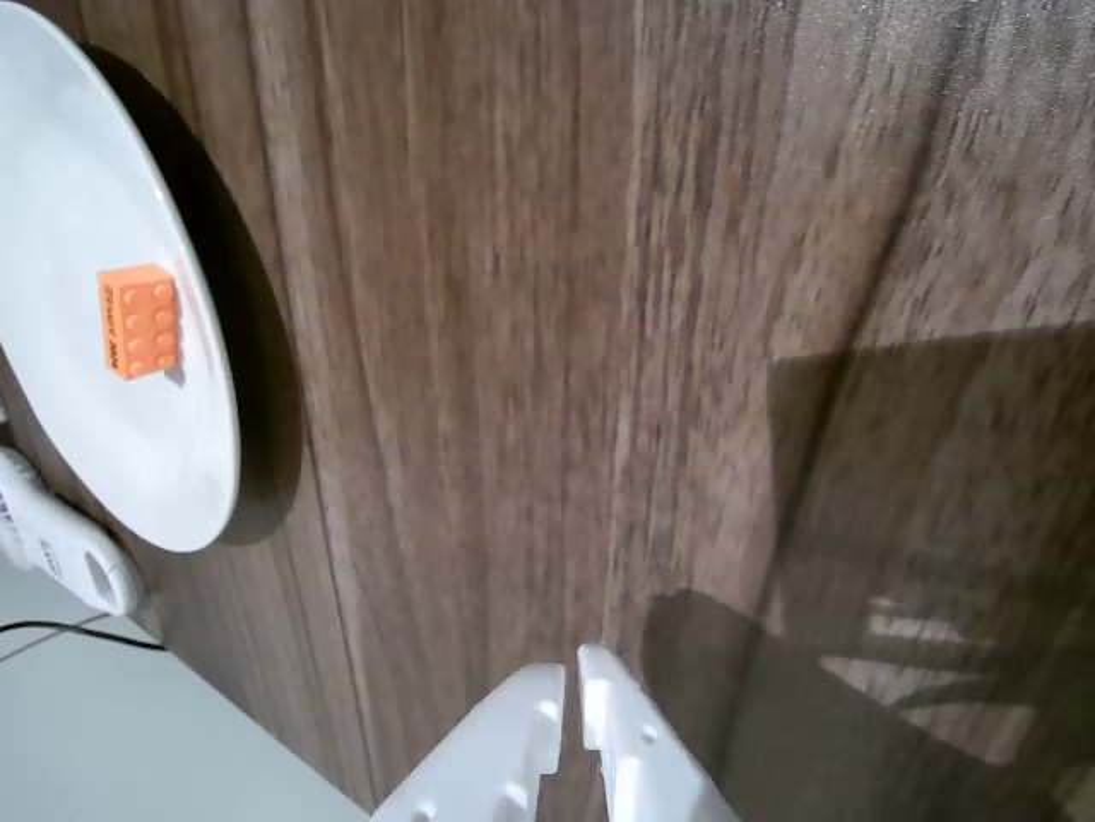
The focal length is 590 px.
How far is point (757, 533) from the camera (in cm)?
12.1
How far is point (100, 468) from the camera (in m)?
0.279
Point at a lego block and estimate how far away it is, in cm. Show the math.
Position in the image: (137, 322)
Edge pixels: (135, 265), (147, 374)
Apparent size = sqrt((147 - 135)^2 + (374 - 265)^2) = 110 px
Actual size: about 3.5 cm
Distance from the camera = focal length * actual size / apparent size = 590 * 3.5 / 110 = 18.8 cm
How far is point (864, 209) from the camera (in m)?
0.091
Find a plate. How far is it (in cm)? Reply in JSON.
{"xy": [88, 189], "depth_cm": 21.6}
